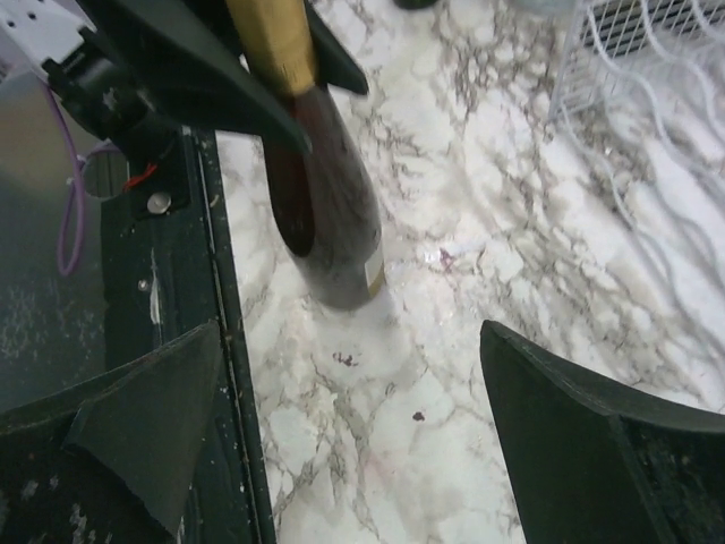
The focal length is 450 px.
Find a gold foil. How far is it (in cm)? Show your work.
Pixel: (273, 28)
Edges: (245, 51), (310, 36)
Apparent size = √((310 − 245)² + (51 − 36)²) = 67 px
Real size ≈ 2.6 cm
Distance from the camera = focal length × real size ÷ apparent size = 450 × 2.6 ÷ 67 = 17.5 cm
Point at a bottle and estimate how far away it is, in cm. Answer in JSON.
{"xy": [321, 187], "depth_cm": 23.0}
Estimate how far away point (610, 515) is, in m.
0.071
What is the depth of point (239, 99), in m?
0.180
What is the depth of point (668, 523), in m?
0.060
